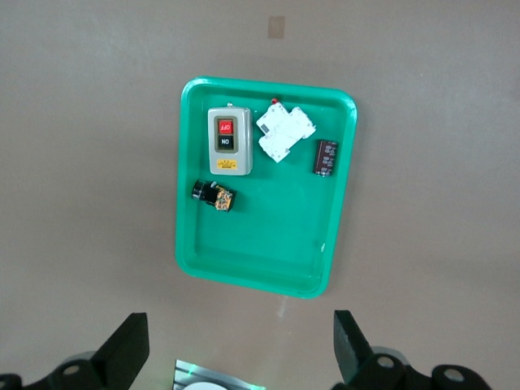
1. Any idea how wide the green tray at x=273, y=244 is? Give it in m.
Around 0.261 m.
